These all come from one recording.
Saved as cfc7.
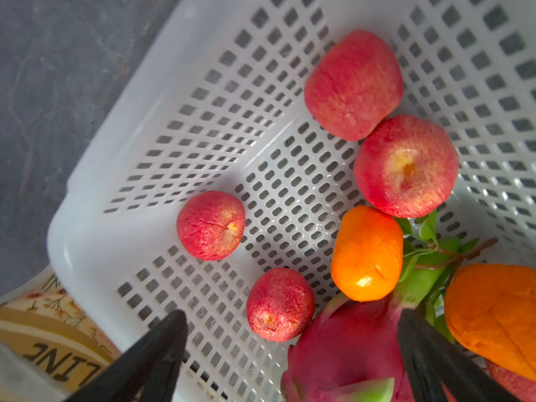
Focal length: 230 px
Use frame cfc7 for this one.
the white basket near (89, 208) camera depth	141 mm
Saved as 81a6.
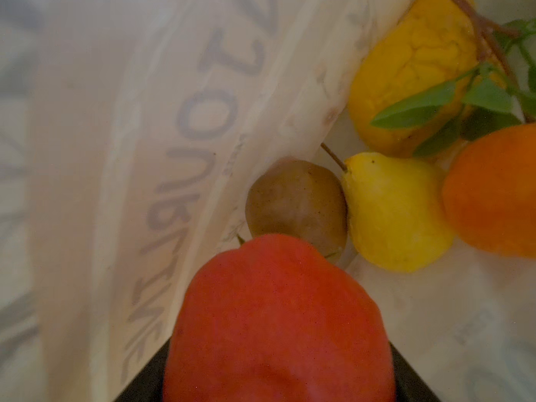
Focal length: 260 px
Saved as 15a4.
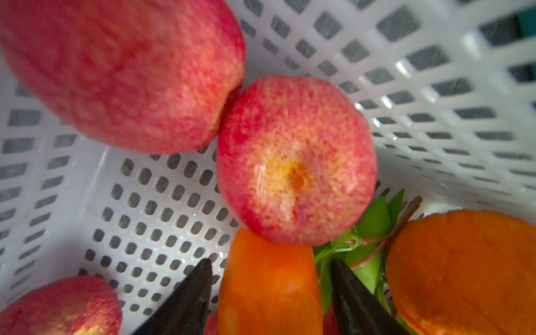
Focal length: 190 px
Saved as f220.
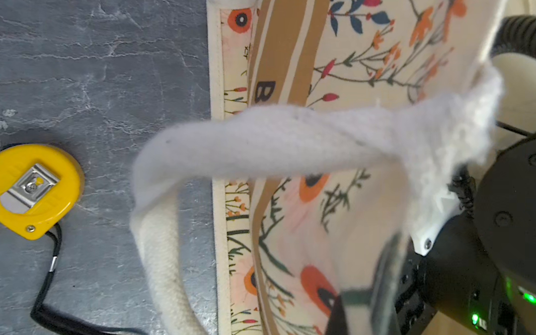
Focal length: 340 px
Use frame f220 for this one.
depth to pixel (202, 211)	342 mm
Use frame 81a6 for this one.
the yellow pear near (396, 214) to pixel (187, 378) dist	98 mm
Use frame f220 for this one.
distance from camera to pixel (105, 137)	321 mm
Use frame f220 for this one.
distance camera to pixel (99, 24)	312 mm
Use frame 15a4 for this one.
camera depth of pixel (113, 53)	37 mm
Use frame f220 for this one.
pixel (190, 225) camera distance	341 mm
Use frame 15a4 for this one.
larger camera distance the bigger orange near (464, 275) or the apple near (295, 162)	the bigger orange
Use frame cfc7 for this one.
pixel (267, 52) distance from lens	111 mm
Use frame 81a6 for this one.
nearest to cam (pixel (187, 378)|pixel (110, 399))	pixel (187, 378)
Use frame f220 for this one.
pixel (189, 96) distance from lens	330 mm
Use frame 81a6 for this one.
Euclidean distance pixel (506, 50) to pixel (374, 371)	139 mm
